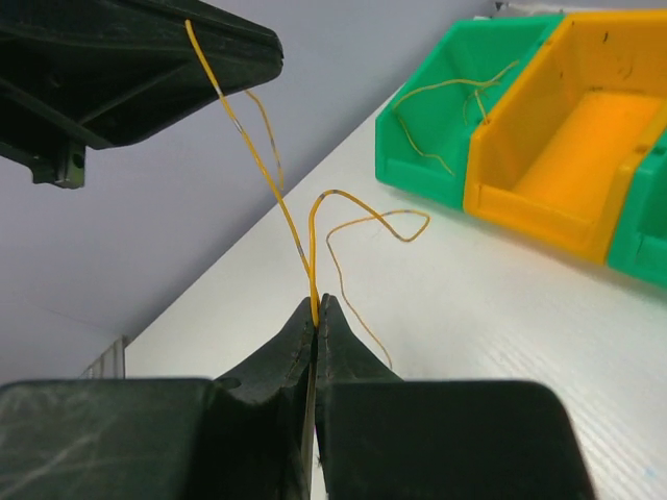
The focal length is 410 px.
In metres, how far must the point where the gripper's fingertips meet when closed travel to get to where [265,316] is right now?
0.34

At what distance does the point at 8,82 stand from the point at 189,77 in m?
0.06

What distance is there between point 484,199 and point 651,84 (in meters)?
0.17

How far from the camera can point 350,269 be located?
17.25 inches

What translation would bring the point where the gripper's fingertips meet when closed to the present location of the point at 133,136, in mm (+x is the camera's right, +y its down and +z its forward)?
(-81, -69, 26)

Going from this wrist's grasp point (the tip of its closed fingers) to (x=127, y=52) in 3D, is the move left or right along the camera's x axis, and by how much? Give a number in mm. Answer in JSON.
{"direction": "left", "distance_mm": 66}

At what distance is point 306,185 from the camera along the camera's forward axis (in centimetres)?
56.7

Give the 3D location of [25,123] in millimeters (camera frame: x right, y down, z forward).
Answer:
(-118, -49, 154)

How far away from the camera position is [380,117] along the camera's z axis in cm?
41.3

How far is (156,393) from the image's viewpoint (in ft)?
0.11

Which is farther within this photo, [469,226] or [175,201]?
[175,201]

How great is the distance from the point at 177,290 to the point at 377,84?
0.42 m

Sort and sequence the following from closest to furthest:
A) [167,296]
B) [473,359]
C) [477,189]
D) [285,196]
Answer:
1. [473,359]
2. [477,189]
3. [285,196]
4. [167,296]

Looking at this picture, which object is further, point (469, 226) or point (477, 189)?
point (469, 226)

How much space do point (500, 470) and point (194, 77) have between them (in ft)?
0.56

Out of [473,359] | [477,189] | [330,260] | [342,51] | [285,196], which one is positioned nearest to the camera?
[473,359]

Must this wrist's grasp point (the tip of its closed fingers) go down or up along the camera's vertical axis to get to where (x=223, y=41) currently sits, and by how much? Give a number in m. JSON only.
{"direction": "up", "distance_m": 0.097}

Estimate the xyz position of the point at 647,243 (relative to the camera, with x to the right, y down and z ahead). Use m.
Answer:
(0.190, -0.006, 0.248)

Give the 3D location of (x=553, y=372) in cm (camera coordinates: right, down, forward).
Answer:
(15.0, 8.2, 28.1)

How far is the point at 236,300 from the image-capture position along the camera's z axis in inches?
20.52

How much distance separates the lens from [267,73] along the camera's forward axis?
0.17 m

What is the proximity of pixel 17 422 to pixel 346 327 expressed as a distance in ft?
0.27

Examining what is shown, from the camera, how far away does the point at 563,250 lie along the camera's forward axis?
1.054 feet

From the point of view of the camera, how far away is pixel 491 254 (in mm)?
355

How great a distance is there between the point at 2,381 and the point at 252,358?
2.328 ft

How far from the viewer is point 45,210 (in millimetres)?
487
